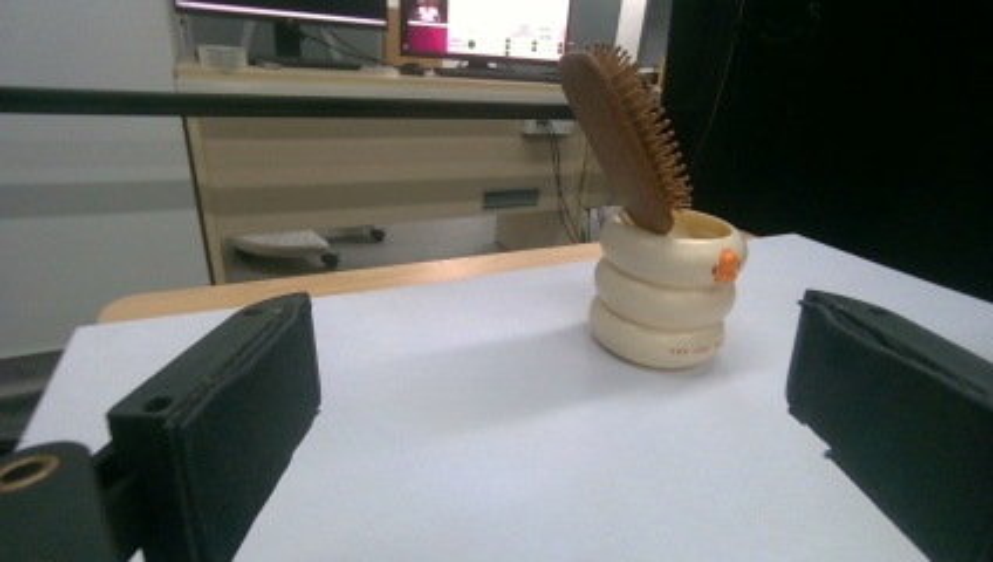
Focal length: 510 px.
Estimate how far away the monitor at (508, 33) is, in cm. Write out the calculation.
True span: about 60.6 cm
Edges: (401, 33), (567, 33)
Span in the image = 567 - 401 = 166 px
Distance from the camera = focal length * true span / span in the image = 510 * 60.6 / 166 = 186.2 cm
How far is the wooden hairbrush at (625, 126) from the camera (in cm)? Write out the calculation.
True span: about 11.5 cm
Edges: (589, 53), (673, 221)
Span in the image = sqrt((673 - 589)^2 + (221 - 53)^2) = 188 px
Distance from the camera = focal length * true span / span in the image = 510 * 11.5 / 188 = 31.2 cm
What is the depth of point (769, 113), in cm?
149.7
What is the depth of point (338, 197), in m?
1.462
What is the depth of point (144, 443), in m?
0.057
